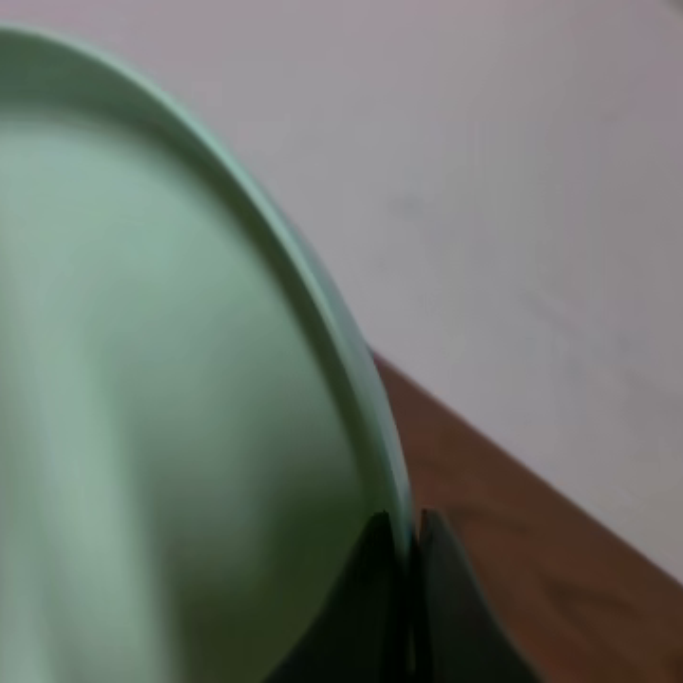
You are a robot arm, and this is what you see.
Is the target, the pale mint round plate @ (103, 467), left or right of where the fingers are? left
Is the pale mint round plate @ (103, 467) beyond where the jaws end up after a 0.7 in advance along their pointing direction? yes
